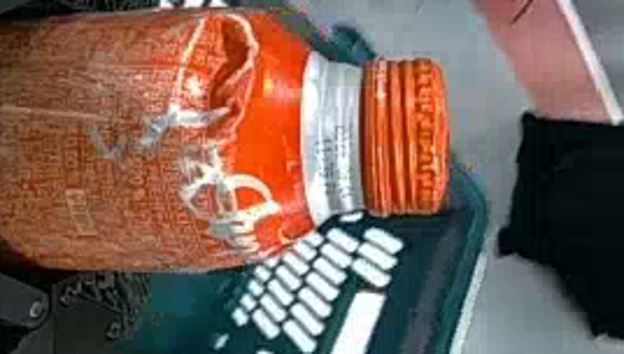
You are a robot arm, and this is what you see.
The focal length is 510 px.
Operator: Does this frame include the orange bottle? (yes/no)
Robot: yes
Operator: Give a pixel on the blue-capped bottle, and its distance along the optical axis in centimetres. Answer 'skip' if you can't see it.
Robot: skip
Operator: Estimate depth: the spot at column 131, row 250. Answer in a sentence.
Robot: As far as I can tell, the spot at column 131, row 250 is 13.7 centimeters from the camera.
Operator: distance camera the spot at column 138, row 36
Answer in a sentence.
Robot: From the viewpoint of this photo, the spot at column 138, row 36 is 12.9 centimeters away.
